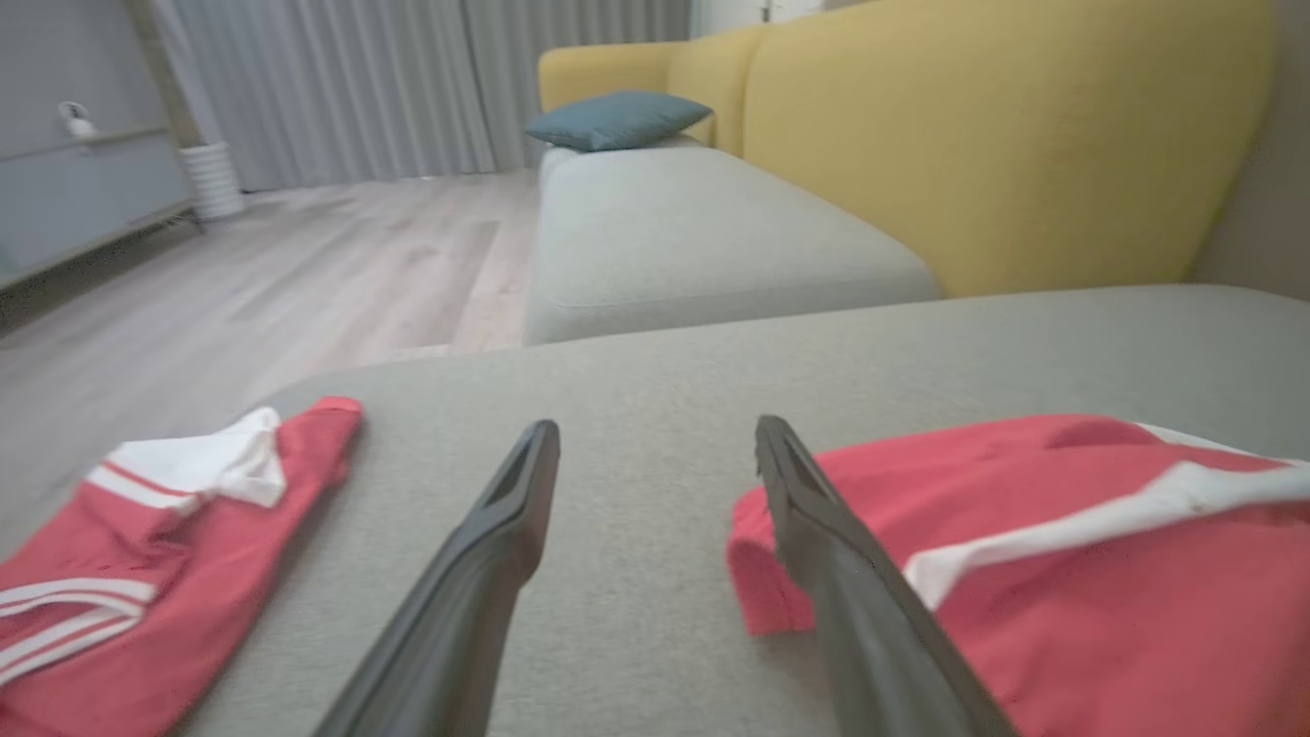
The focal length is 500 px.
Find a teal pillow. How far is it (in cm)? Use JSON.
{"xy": [629, 119], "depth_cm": 156.7}
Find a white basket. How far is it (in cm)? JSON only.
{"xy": [207, 160], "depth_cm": 247.3}
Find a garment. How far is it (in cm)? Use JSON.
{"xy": [138, 579], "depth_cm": 20.2}
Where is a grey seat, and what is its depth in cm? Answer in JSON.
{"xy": [635, 661], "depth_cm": 19.8}
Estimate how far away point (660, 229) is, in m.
0.74
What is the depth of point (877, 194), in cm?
84.9
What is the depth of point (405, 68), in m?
3.06
